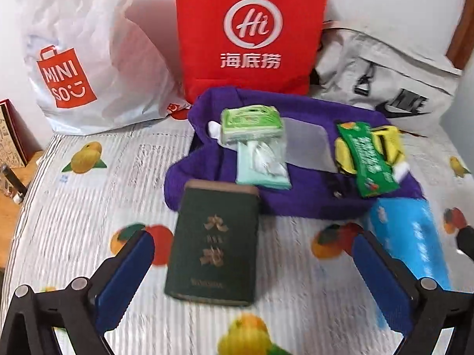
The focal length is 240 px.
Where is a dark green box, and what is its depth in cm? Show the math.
Position in the image: (213, 245)
Edges: (173, 238), (257, 248)
Span in the image = sqrt((257 - 173)**2 + (248 - 238)**2) = 85 px
Real span ~ 7.6 cm
Depth = focal length * real span / span in the image = 240 * 7.6 / 85 = 21.5 cm
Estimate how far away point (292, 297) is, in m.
0.233
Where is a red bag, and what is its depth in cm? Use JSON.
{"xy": [252, 22], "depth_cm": 31.0}
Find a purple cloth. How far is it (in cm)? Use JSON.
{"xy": [288, 197], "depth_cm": 27.2}
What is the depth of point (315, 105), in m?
0.407
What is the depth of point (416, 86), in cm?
36.7
